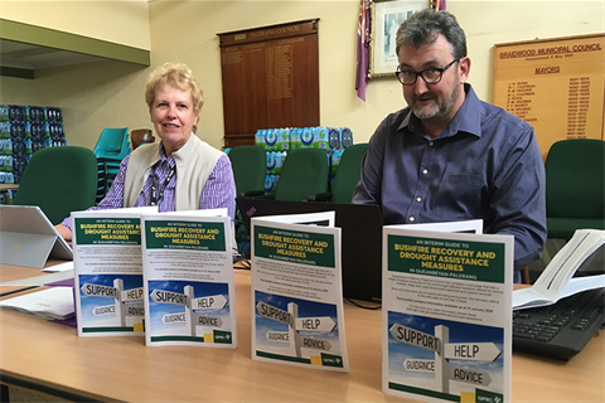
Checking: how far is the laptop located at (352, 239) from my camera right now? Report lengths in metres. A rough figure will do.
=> 1.09 metres
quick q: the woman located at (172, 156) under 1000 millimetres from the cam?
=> Nope
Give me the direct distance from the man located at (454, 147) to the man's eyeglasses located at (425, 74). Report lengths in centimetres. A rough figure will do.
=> 20 centimetres
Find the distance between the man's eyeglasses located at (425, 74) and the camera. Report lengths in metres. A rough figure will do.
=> 1.47 metres
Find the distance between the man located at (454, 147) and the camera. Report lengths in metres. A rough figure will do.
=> 1.51 metres
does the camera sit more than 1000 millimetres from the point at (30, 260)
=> Yep
